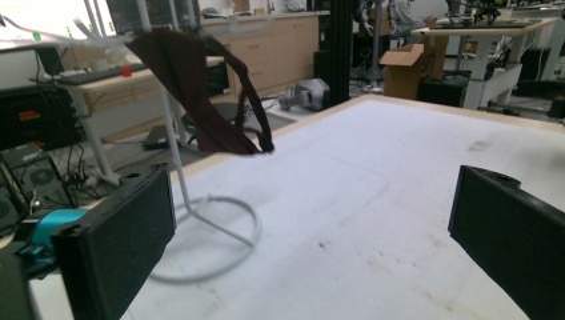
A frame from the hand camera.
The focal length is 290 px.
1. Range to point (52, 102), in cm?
220.5 cm
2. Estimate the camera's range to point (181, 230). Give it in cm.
33.4 cm
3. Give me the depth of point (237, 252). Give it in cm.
29.7 cm
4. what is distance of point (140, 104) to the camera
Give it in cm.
178.7 cm
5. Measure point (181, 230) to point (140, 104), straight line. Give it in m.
1.696 m
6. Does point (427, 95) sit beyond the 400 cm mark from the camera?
no
